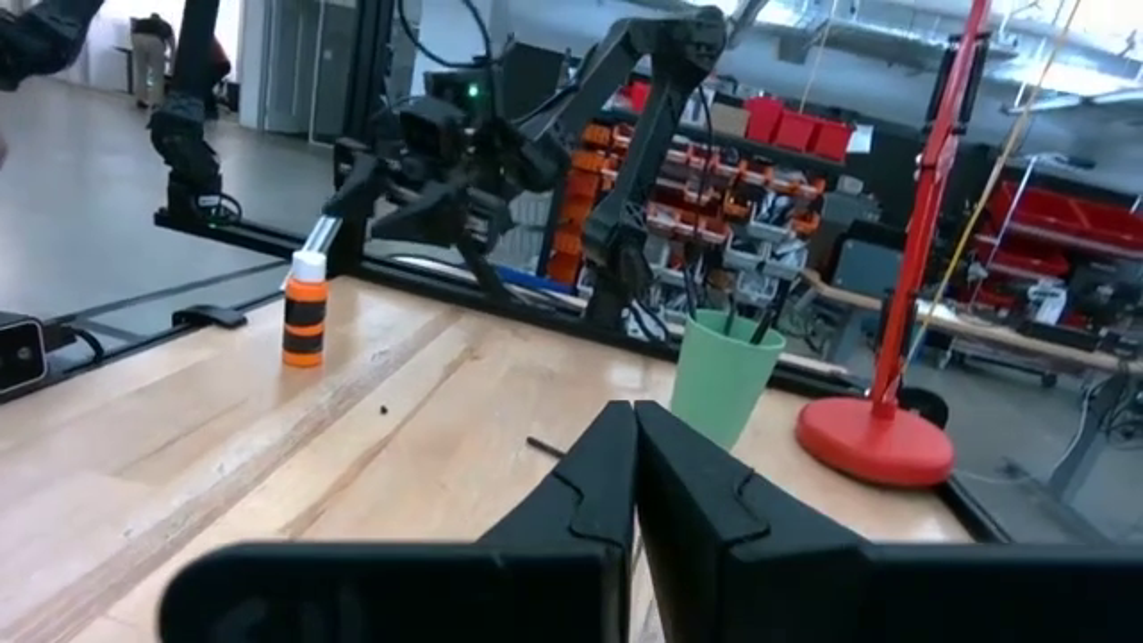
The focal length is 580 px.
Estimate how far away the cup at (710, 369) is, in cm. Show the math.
Actual size ~ 7.3 cm
Edges: (681, 355), (759, 394)
Size in pixels = sqrt((759 - 681)**2 + (394 - 355)**2) = 87 px
Depth = focal length * actual size / size in pixels = 580 * 7.3 / 87 = 48.7 cm
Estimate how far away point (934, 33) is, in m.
4.294
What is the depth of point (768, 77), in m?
4.588
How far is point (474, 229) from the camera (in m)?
0.525
